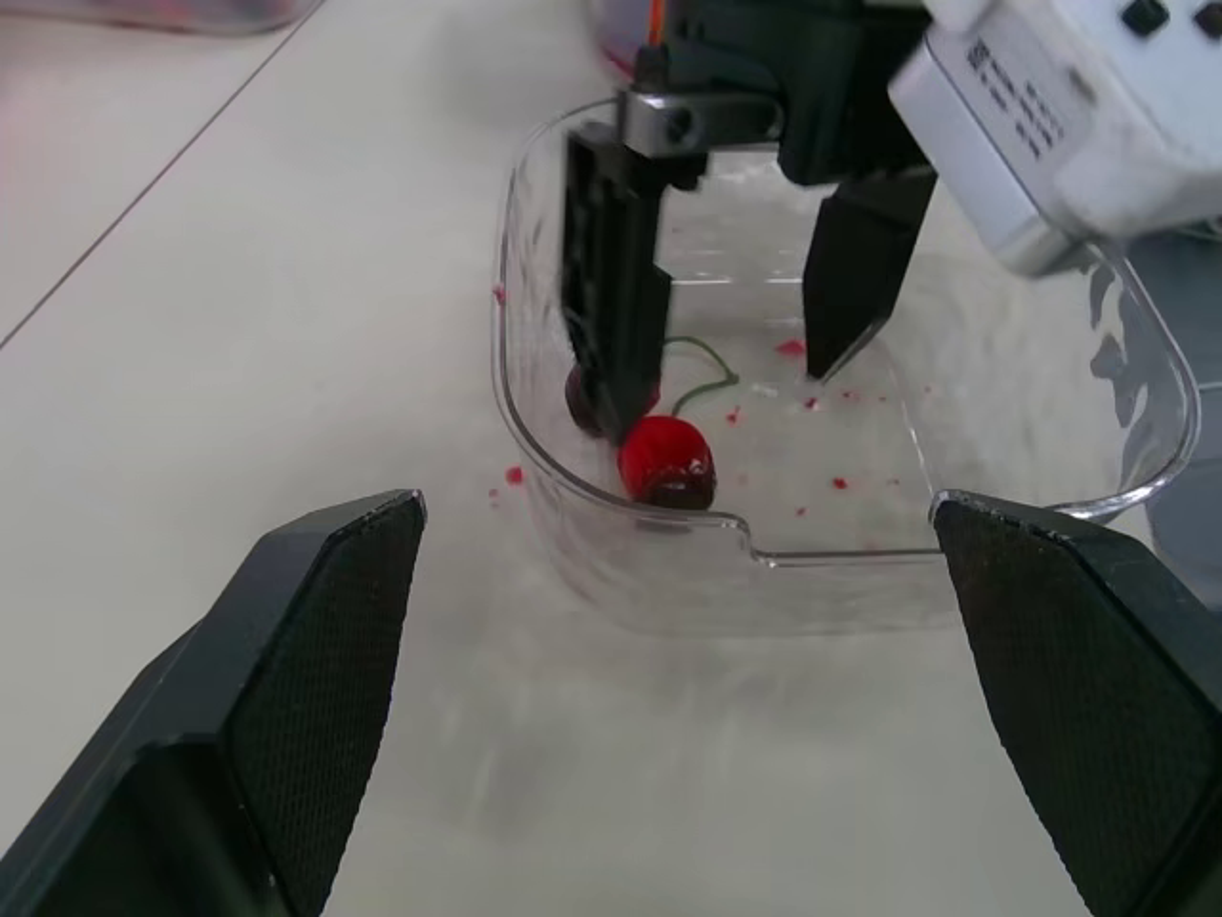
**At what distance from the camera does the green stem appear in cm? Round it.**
About 26 cm

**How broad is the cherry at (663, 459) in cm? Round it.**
About 3 cm

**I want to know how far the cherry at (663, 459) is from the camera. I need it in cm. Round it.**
About 22 cm

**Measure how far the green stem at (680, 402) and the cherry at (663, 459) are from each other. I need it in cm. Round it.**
About 4 cm

